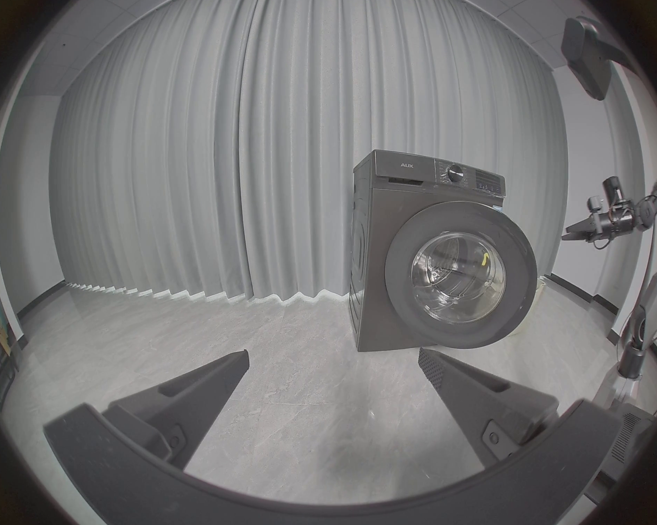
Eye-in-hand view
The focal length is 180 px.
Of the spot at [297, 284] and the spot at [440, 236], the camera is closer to the spot at [440, 236].
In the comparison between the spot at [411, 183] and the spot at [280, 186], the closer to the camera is the spot at [411, 183].
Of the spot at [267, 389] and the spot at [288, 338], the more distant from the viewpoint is the spot at [288, 338].
